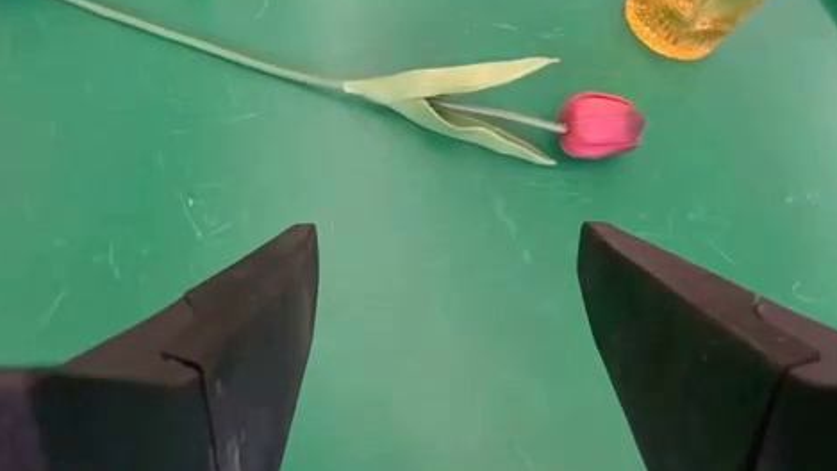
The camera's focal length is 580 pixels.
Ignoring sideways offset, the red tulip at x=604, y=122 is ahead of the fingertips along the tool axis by 0.19 meters.
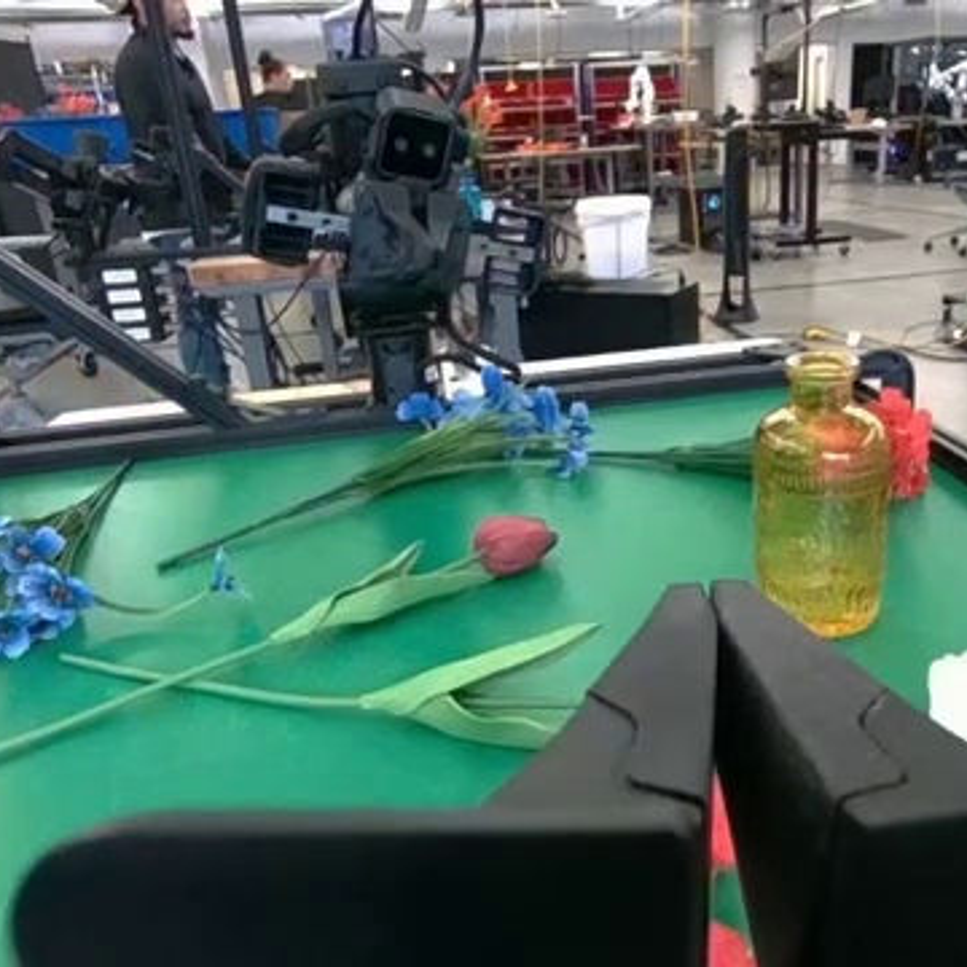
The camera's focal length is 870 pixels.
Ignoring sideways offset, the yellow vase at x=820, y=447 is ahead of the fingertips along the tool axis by 0.27 meters.
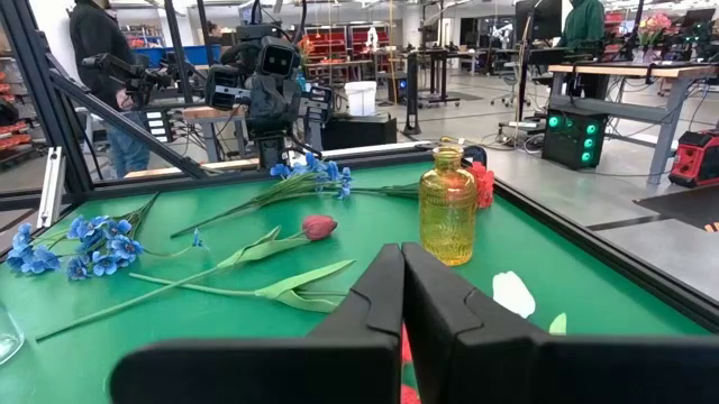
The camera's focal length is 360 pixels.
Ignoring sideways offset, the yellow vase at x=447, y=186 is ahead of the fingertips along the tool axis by 0.27 meters.
